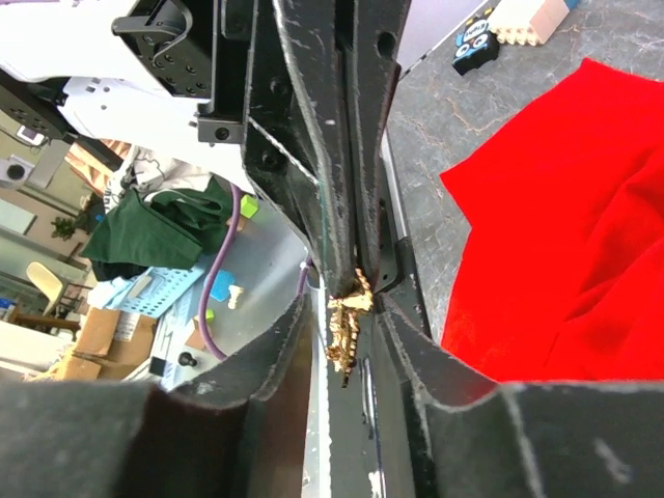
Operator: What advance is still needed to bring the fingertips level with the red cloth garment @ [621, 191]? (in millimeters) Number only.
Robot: 114
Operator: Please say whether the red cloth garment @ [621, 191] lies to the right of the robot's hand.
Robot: yep
